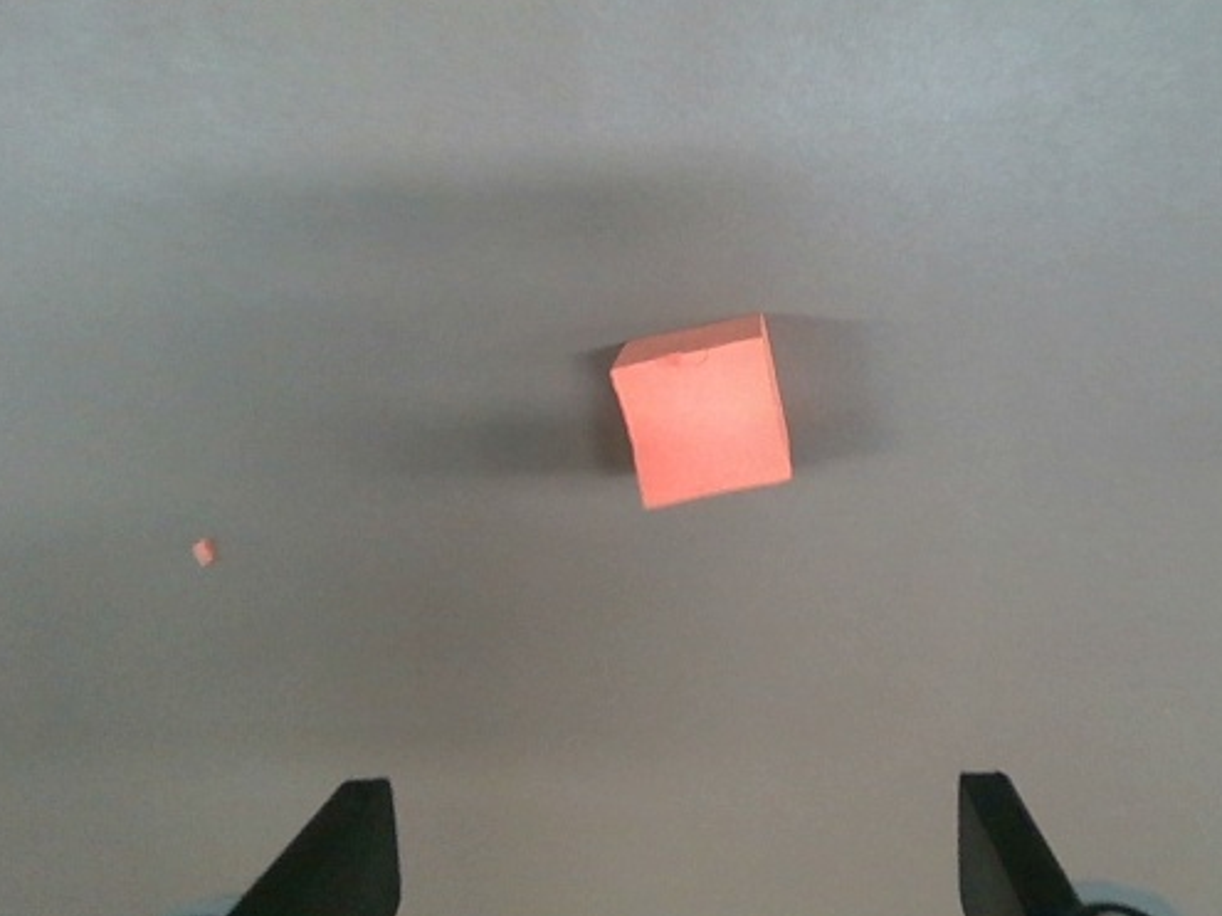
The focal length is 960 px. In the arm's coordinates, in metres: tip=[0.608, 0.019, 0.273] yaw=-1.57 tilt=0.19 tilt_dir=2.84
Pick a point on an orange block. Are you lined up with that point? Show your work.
Orange block: at (699, 388)
Going straight down, the gripper lands at: (740, 429)
Error right in the picture ≈ -0.016 m
Error up in the picture ≈ 0.016 m
Picture right, in the arm's axes = (cos(yaw), sin(yaw)) = (cos(-1.57), sin(-1.57)) = (0.001, -1.000)
Picture up, in the arm's axes = (-sin(yaw), cos(yaw)) = (1.000, 0.001)
Move = error right * picture right + error up * picture up = -0.016 * (0.001, -1.000) + 0.016 * (1.000, 0.001) = (0.016, 0.016) m
New position = tip + move = (0.608, 0.019) + (0.016, 0.016) = (0.624, 0.035) m
Length of the move = sqrt(0.016^2 + 0.016^2) = 0.023 m
Lined up (within 0.02 m)? 0.023 >= 0.02, so no
